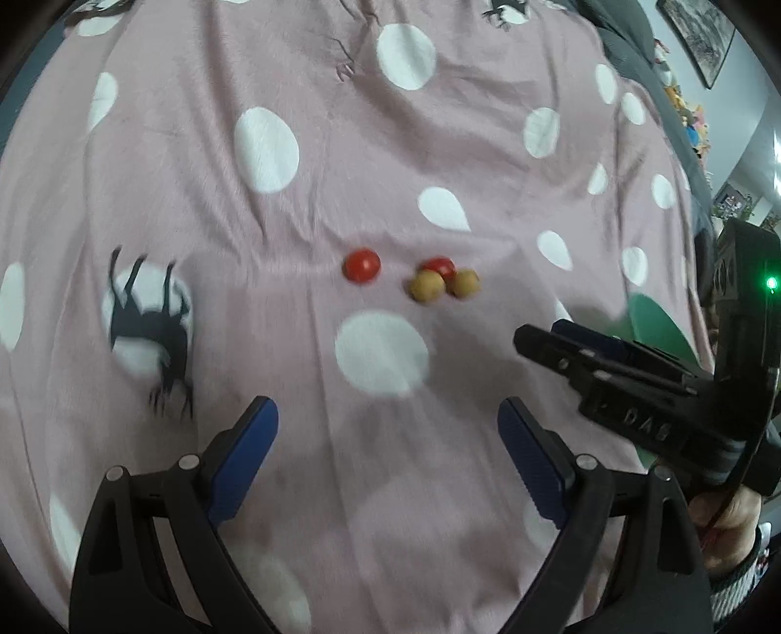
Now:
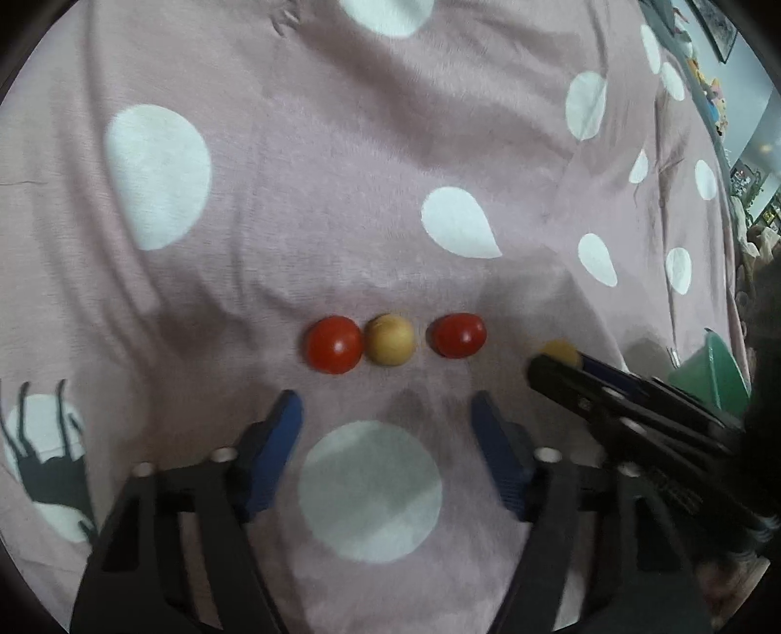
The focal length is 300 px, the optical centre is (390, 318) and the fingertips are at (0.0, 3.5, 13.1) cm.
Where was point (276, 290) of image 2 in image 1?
[333, 229]
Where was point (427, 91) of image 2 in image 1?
[426, 124]
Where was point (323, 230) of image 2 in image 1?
[360, 200]
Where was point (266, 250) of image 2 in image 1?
[328, 206]
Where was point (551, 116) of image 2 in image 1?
[512, 141]
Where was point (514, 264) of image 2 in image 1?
[478, 236]
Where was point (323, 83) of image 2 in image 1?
[364, 114]
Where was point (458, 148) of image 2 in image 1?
[445, 162]
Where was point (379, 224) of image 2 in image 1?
[392, 202]
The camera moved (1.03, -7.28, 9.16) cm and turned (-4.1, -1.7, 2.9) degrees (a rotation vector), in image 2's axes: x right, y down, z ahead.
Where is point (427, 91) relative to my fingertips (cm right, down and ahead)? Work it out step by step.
In image 1: (426, 124)
Lens distortion: too large to triangulate
Depth ≈ 14.0 cm
Right of the camera ≈ 2.2 cm
Down from the camera ≈ -13.6 cm
From the fingertips = (right, down, depth) - fingertips = (2.2, -13.6, 14.0) - (0.0, 3.5, 13.1) = (2.2, -17.1, 0.9) cm
Is that point where the fingertips would close? no
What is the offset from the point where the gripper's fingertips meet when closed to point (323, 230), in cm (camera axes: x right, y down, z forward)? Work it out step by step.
In image 1: (360, 200)
Lens distortion: too large to triangulate
Depth ≈ 14.6 cm
Right of the camera ≈ -3.4 cm
Down from the camera ≈ -4.5 cm
From the fingertips = (right, down, depth) - fingertips = (-3.4, -4.5, 14.6) - (0.0, 3.5, 13.1) = (-3.4, -8.0, 1.5) cm
Is that point where the fingertips would close? no
